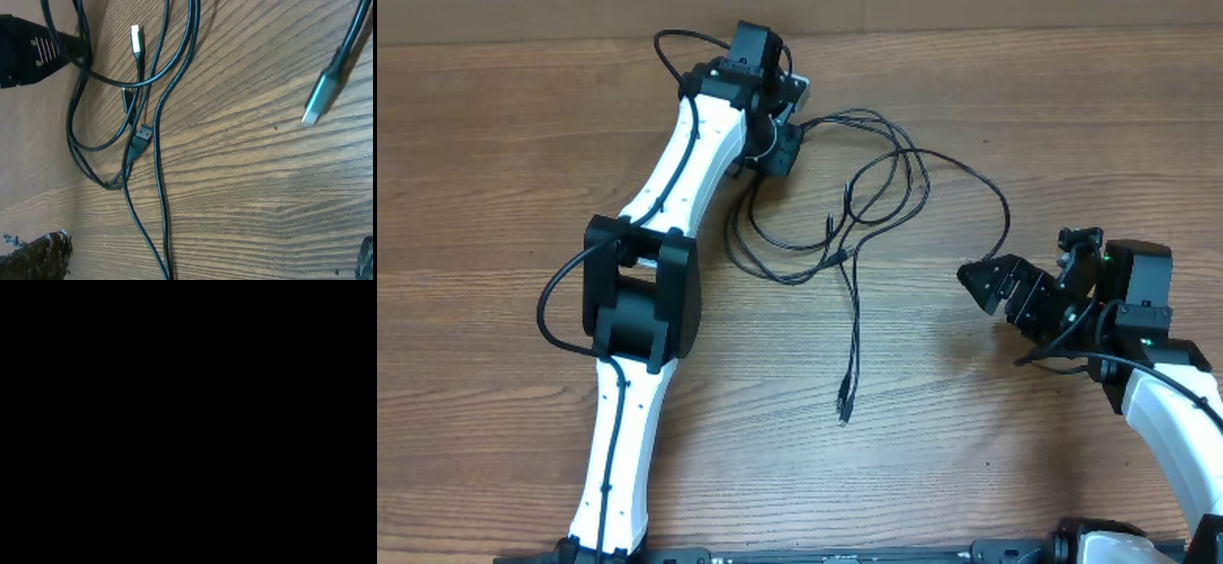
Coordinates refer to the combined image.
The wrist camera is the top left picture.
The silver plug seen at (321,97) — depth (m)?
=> 0.152 metres.
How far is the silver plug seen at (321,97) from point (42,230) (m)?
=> The distance is about 0.566 metres.
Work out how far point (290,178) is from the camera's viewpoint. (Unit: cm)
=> Point (290,178) sits about 17.0 centimetres away.
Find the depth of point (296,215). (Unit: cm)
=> The depth is 16.7 centimetres.
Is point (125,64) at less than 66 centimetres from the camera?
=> Yep
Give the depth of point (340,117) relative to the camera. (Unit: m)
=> I'd say 0.148 metres.
